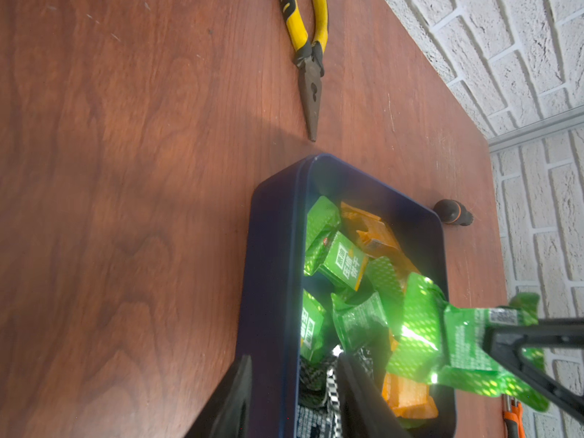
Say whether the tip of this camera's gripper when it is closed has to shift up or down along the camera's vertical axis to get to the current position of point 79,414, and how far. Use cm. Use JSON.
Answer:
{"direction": "down", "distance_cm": 3.0}

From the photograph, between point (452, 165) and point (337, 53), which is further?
point (452, 165)

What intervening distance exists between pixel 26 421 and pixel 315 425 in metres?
0.130

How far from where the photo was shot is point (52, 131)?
12.1 centimetres

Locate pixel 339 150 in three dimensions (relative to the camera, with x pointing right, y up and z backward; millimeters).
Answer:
(50, 66, -255)

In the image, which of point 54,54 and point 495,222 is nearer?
point 54,54

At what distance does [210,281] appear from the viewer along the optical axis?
0.153 m

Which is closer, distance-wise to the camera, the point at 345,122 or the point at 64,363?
the point at 64,363

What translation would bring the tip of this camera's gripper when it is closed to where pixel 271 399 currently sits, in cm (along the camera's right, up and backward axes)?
(-1.2, -3.0, -2.3)

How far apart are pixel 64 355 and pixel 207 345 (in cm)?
6.4

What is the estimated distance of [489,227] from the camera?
56.0 centimetres

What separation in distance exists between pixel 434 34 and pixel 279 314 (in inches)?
22.55

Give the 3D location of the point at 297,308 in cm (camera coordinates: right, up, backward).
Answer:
(0.3, -4.2, -12.1)

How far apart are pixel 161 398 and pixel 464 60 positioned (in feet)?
2.268

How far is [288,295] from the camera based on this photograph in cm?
12.4

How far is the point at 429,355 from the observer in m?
0.169

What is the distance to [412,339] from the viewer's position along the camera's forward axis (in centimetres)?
17.2

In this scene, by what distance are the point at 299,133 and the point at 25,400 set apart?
220 mm

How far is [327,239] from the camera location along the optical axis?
0.190m

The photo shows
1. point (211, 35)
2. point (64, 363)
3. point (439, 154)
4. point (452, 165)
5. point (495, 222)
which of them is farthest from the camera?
point (495, 222)

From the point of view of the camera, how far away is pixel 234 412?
0.235ft

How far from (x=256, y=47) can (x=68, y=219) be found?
0.178 metres

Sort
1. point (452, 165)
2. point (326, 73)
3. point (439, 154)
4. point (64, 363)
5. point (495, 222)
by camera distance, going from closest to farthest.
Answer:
point (64, 363), point (326, 73), point (439, 154), point (452, 165), point (495, 222)

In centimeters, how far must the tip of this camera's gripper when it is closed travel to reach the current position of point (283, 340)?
2.6

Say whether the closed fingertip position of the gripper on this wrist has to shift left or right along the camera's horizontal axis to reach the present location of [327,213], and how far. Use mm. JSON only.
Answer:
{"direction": "right", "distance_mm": 27}

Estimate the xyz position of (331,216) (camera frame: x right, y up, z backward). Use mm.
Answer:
(33, 1, -201)

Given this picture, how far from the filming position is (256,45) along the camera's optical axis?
0.207m
